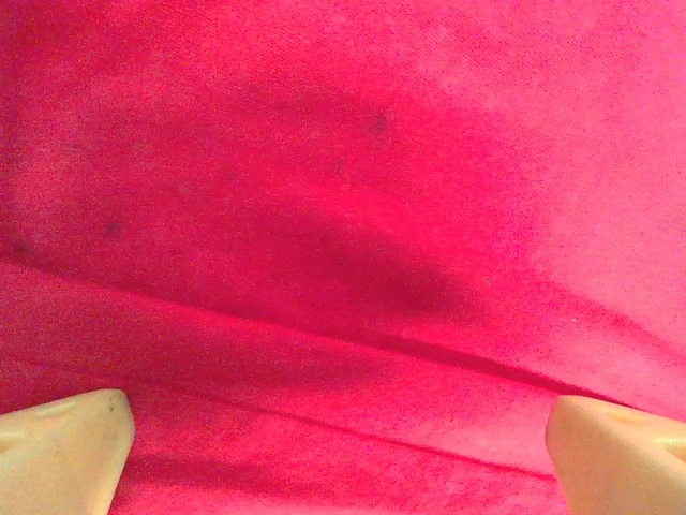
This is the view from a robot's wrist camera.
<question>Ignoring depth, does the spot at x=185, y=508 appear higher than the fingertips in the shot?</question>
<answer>No</answer>
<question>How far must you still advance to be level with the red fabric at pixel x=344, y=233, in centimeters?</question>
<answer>About 1.8 cm</answer>
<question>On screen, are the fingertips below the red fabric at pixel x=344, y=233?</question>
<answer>Yes</answer>
